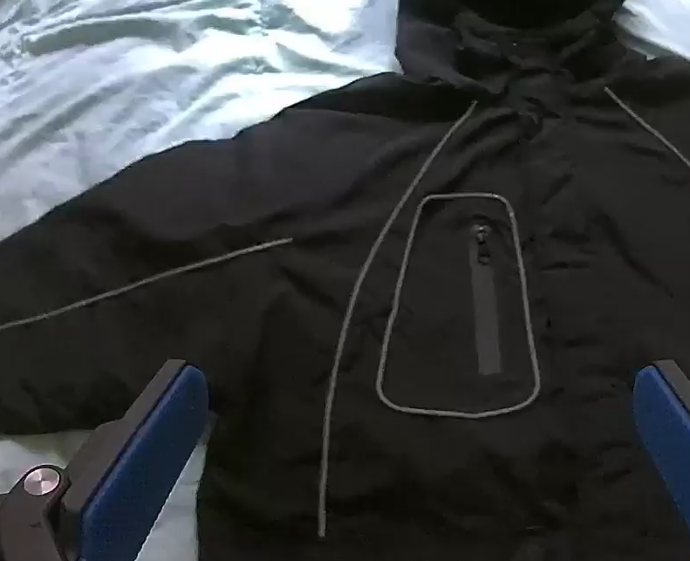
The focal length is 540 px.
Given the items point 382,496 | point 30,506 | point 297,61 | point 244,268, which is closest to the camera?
point 30,506

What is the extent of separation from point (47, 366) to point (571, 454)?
39.9 centimetres

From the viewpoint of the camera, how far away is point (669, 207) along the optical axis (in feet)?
1.186

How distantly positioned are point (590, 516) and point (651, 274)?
0.590 feet

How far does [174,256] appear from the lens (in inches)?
15.93

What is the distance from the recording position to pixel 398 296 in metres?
0.375

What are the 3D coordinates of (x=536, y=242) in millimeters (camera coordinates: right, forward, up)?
(139, 377, 26)

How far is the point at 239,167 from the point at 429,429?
0.835 ft

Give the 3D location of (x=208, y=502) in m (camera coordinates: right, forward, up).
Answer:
(-0.094, 0.332, -0.149)

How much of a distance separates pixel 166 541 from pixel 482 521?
21.5cm

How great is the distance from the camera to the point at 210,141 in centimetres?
45.9

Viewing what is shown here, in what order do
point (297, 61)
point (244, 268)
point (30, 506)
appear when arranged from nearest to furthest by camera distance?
1. point (30, 506)
2. point (244, 268)
3. point (297, 61)

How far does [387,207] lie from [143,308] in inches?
8.02

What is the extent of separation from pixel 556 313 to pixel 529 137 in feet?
0.481

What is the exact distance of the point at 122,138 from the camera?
50.5cm

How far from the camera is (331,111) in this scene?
1.458 feet

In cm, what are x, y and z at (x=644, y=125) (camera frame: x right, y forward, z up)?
(24.9, 38.8, 12.6)

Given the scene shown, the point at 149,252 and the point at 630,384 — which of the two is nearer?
the point at 630,384

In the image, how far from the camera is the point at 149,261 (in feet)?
1.336

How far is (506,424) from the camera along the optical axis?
0.326 metres

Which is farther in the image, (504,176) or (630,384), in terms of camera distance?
(504,176)

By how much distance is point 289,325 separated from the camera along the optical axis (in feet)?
1.223

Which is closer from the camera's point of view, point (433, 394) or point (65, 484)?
point (65, 484)
